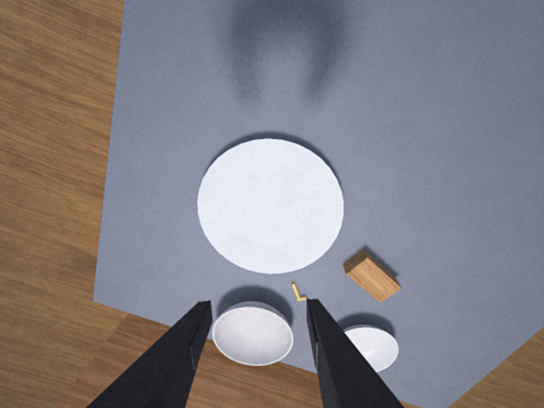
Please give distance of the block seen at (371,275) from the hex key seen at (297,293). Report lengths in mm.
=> 150 mm
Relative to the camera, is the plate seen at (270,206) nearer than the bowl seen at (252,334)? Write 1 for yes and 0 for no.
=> 1
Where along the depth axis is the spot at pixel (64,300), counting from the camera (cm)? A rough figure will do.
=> 150 cm
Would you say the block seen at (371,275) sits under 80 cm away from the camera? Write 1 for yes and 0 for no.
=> 1
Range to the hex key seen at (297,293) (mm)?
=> 477 mm
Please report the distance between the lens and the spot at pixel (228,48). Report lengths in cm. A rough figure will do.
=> 33 cm
